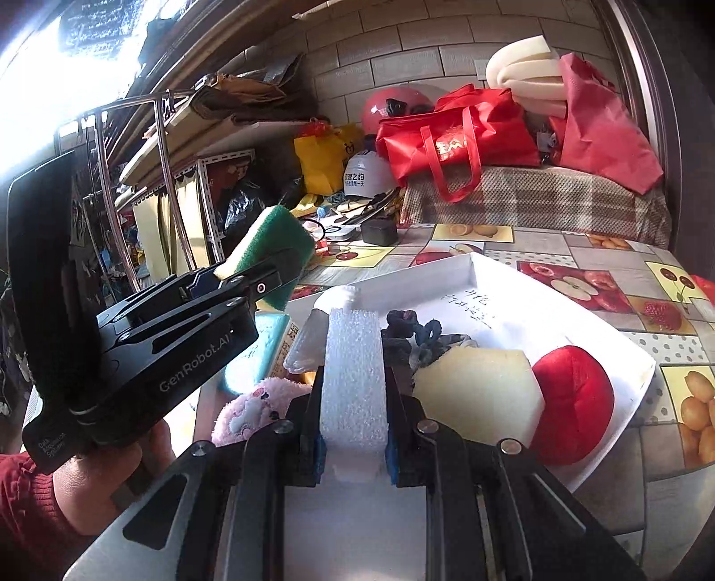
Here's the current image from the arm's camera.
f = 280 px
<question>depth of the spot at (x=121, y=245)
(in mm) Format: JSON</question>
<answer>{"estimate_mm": 603}</answer>
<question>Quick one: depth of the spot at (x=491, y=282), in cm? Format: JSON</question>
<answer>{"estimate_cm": 28.5}</answer>
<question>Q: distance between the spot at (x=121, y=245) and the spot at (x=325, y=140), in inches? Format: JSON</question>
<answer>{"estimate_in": 28.8}</answer>
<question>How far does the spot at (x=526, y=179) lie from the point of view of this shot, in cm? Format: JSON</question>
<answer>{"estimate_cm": 49.7}</answer>
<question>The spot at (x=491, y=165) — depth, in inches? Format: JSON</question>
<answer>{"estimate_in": 21.0}</answer>
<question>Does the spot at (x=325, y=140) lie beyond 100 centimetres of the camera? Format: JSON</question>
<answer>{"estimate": false}</answer>
